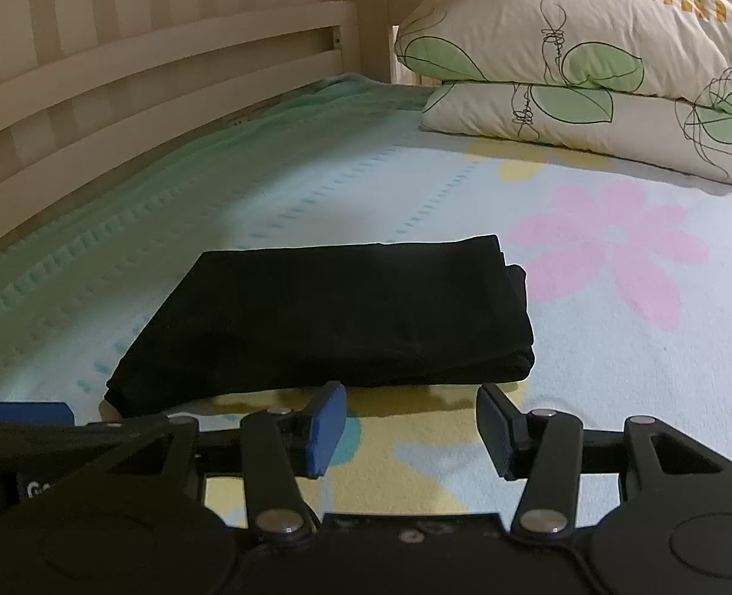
(1) Can you tell how far the spot at pixel x=69, y=55 is from the camera? A rough figure will do.
Solution: approx. 55 cm
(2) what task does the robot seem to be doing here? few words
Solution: Folding or picking up clothing
(3) Next: the spot at pixel x=512, y=212 or the pants at x=330, y=327, which is closer to the camera?
Solution: the pants at x=330, y=327
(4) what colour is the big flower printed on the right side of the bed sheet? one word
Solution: Pink
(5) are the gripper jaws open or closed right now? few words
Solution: Open, holding nothing
(6) Kindly provide the distance between the pants at x=330, y=327 and the spot at pixel x=692, y=134. A rough figure will do.
Solution: approx. 61 cm
